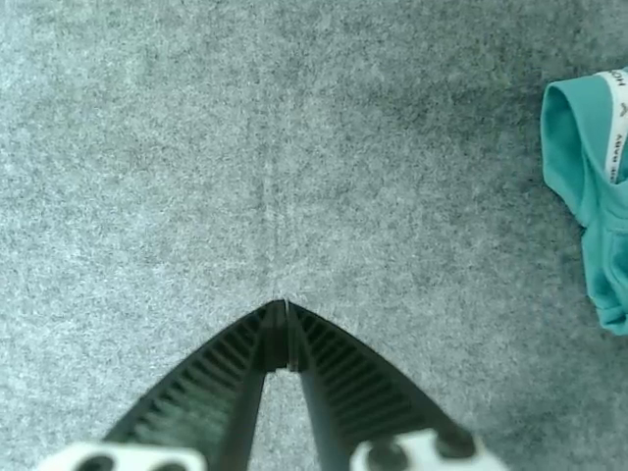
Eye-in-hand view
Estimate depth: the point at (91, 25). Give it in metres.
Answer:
Estimated at 0.182 metres.
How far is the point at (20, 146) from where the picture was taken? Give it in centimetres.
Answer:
About 19.4 centimetres from the camera.
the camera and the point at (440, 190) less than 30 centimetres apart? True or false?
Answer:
true
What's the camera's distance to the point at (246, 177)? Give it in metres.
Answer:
Roughly 0.191 metres from the viewpoint.
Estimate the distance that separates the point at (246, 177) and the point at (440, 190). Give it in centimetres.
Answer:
Around 8.3 centimetres, point to point.
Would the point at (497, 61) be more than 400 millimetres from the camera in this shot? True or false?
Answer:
false
